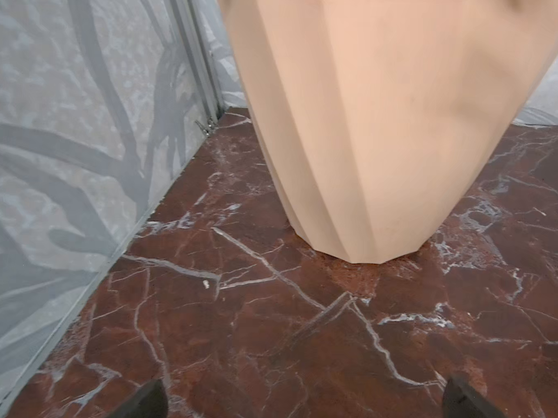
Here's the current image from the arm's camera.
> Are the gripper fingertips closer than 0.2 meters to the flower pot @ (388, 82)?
Yes
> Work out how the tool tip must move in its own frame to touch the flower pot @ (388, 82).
0.035 meters to the right, 0.089 meters up, 0.064 meters forward
